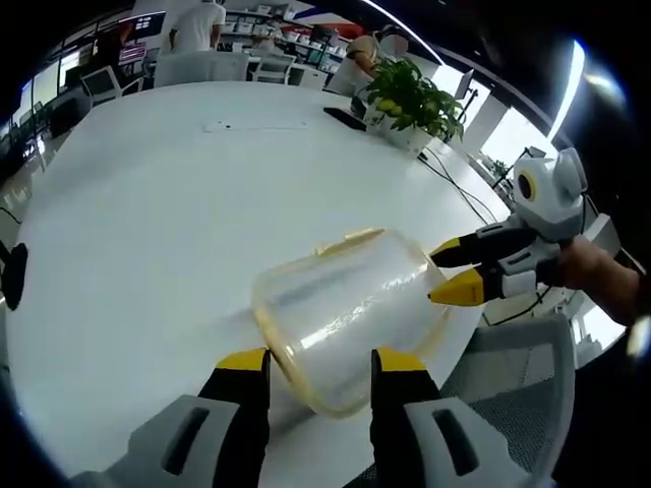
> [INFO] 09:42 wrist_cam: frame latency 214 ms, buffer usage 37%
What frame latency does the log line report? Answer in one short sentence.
The log line reports a frame latency of 214 ms.
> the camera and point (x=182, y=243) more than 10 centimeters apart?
yes
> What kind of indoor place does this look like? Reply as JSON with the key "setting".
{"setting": "office or workshop"}
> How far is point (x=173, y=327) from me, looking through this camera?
about 14.6 centimeters
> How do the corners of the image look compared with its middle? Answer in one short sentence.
The corners are generally darker than the middle.
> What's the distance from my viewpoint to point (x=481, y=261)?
about 18.4 centimeters
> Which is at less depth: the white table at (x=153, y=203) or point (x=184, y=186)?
the white table at (x=153, y=203)
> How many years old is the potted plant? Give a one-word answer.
Unknown
